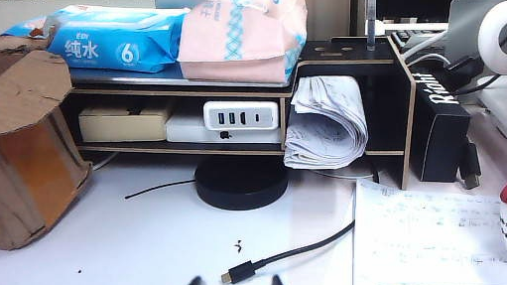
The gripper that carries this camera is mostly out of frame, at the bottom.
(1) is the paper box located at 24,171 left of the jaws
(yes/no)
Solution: Yes.
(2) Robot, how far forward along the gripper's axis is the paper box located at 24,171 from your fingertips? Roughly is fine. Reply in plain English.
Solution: The approach-axis offset between the TCP and the paper box located at 24,171 is 22 centimetres.
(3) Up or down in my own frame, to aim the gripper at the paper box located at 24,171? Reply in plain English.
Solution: For pointing at the paper box located at 24,171, the required vertical shift in the gripper's own frame is down.
